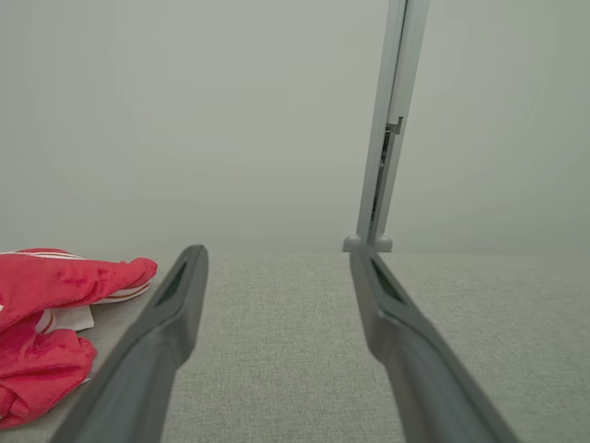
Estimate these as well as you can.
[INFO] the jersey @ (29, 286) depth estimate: 24 centimetres
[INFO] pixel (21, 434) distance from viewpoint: 21 centimetres
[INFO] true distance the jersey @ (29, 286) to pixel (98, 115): 52 centimetres
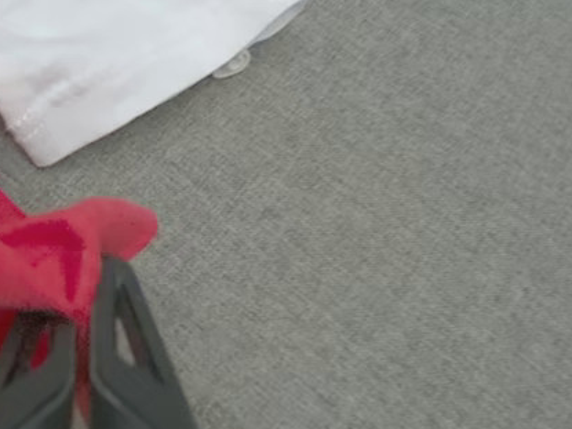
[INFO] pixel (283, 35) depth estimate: 21 centimetres
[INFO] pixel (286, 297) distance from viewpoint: 17 centimetres
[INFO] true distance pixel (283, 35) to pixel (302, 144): 4 centimetres
